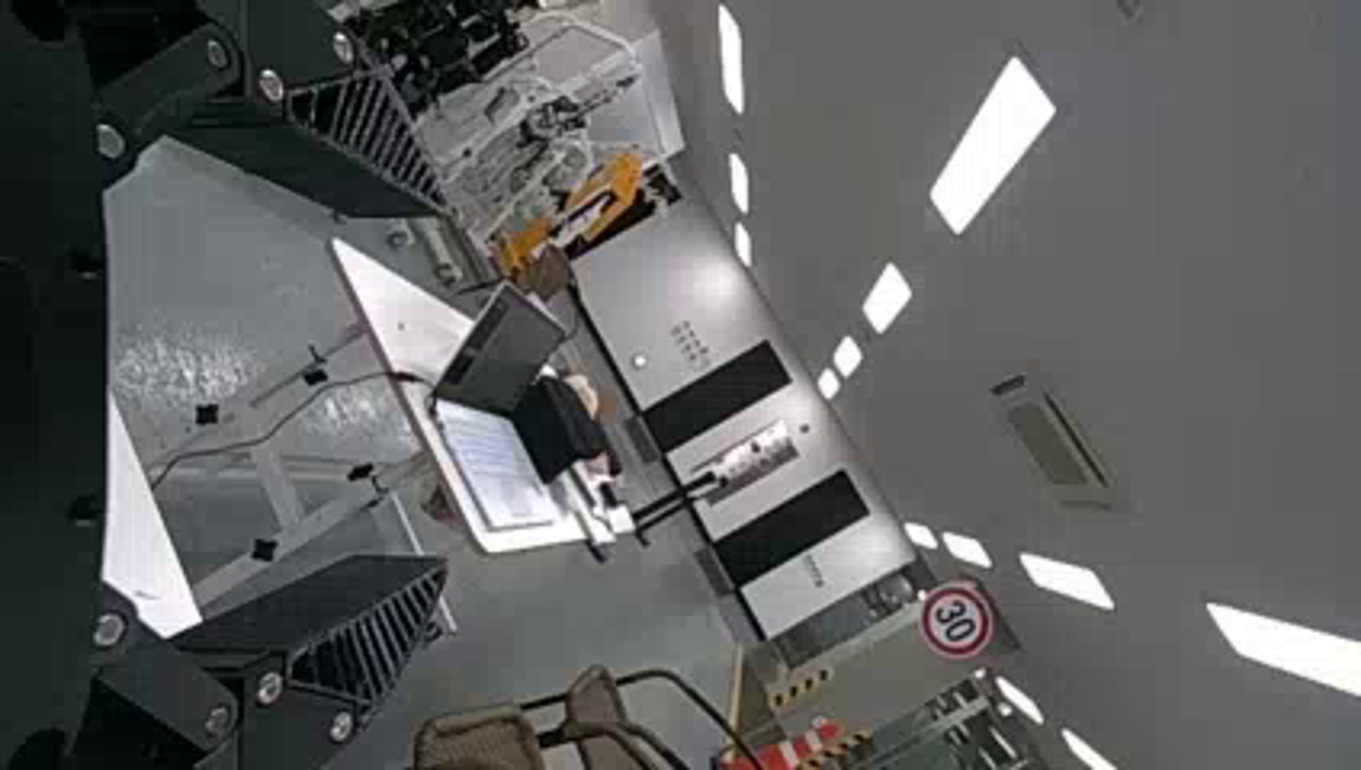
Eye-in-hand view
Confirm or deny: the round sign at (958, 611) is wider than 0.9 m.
No
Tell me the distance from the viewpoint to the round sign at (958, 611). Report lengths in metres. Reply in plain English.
Estimated at 4.50 m.
